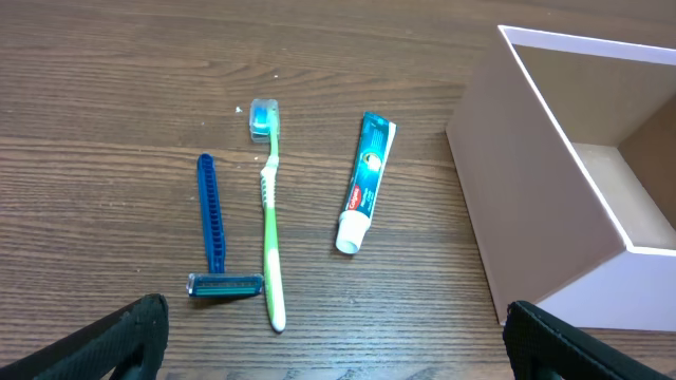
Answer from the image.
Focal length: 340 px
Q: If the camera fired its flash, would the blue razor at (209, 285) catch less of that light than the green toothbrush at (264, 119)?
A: No.
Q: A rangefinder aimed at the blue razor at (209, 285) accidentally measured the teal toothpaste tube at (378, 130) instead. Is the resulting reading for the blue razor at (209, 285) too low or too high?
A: Too high.
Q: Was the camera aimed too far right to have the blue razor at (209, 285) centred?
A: Yes.
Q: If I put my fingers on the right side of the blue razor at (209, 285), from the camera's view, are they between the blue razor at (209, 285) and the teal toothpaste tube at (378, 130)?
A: Yes.
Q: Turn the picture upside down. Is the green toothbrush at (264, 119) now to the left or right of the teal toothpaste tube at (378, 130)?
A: Right.
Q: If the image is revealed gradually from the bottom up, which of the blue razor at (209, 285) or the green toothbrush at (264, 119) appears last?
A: The green toothbrush.
